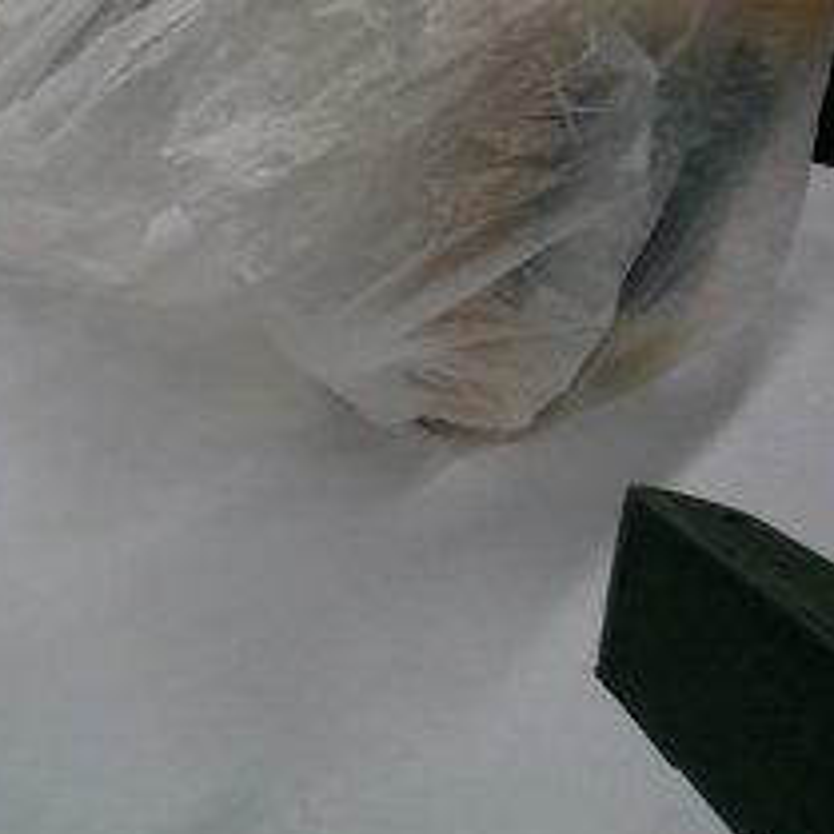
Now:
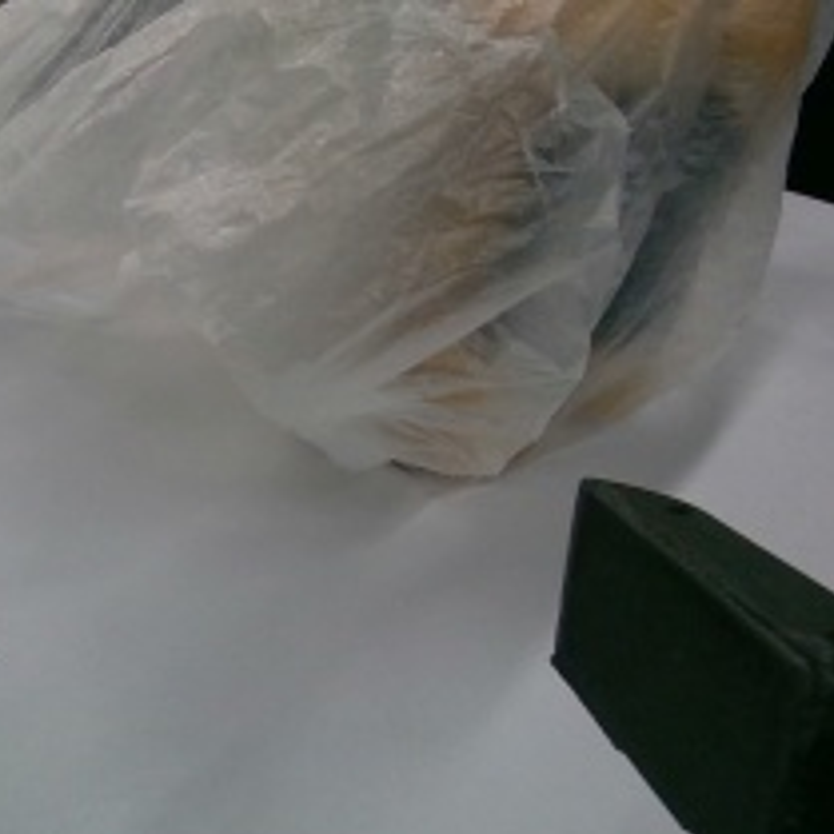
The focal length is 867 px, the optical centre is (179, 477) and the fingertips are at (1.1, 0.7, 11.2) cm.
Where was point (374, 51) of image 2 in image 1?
out of view
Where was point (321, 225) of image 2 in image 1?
[356, 166]
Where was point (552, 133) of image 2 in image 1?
[583, 75]
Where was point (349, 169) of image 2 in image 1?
[383, 110]
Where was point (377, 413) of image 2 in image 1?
[407, 362]
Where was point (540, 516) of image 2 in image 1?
[569, 477]
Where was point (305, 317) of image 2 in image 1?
[340, 257]
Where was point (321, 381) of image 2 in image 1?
[354, 323]
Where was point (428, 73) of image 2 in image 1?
[461, 17]
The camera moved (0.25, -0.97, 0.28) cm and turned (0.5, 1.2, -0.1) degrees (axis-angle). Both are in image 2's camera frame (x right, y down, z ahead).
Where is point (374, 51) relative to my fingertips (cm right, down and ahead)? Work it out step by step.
Match in image 1: out of view, so can't triangulate
Depth ≈ 16.6 cm
Right of the camera = (x - centre x) × depth / focal length = (374 - 179) × 16.6 / 867 = 3.7 cm
Down from the camera = (y - centre y) × depth / focal length = (51 - 477) × 16.6 / 867 = -8.2 cm
Offset = (right, down, depth) - fingertips = (3.7, -8.2, 16.6) - (1.1, 0.7, 11.2) = (2.6, -8.9, 5.4) cm
Would closing now pinch that exact spot? no
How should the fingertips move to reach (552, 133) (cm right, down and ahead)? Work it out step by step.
Match in image 1: (583, 75)
Lens distortion: small
Without the rotation = (583, 75) rotated by (-0.5, -1.2, 0.1) degrees = (560, 89)
Parallax in y = 89 - 133 = -44 px
Pixels from centre = 89 - 477 = -388 px
Depth = (focal length × move down - pixels from centre × move ahead) / parallax = (867 × (-0.97) - (-388) × 0.28) / (-44) = (-840.99 - (-108.64)) / (-44) = -732.35 / (-44) = 16.6 cm
Right of the camera = (x - centre x) × depth / focal length = (552 - 179) × 16.6 / 867 = 7.1 cm
Down from the camera = (y - centre y) × depth / focal length = (133 - 477) × 16.6 / 867 = -6.6 cm
Offset = (right, down, depth) - fingertips = (7.1, -6.6, 16.6) - (1.1, 0.7, 11.2) = (6.0, -7.3, 5.4) cm
Would closing now pinch that exact spot? no
